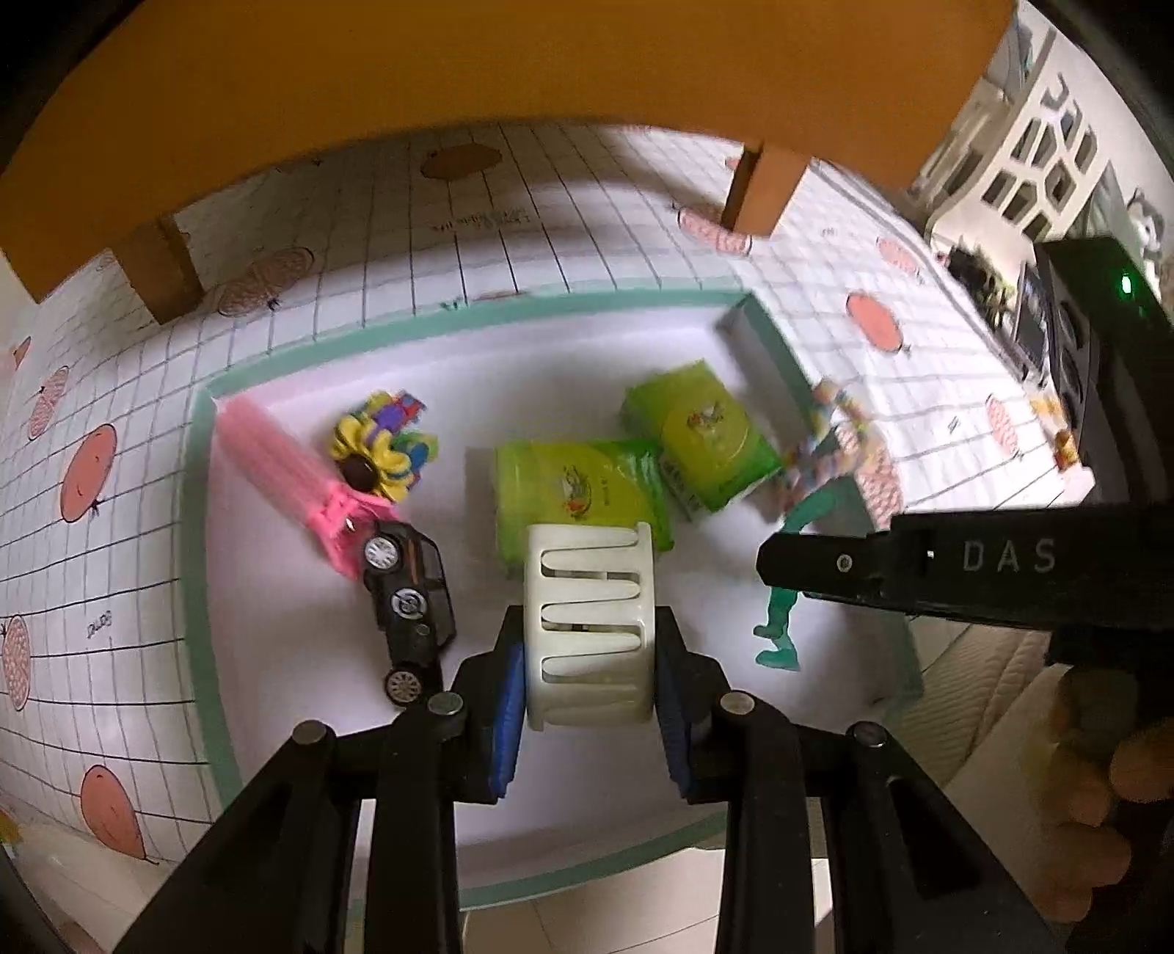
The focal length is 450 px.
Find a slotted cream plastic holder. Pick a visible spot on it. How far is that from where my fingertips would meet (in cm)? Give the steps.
Where the fingertips would meet: pixel (583, 622), depth ≈ 13.1 cm
Slotted cream plastic holder: pixel (589, 624), depth ≈ 10.4 cm
Ahead = object depth - fingertip depth = 10.4 - 13.1 = -2.7 cm
Right of the fingertips ≈ 0.1 cm
Down from the fingertips ≈ -0.6 cm
Distance = √(ahead² + right² + down²) = √((-2.7)² + 0.1² + (-0.6)²) = 2.8 cm
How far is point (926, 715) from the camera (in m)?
0.150
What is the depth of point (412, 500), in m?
0.181
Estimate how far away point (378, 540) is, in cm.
14.1
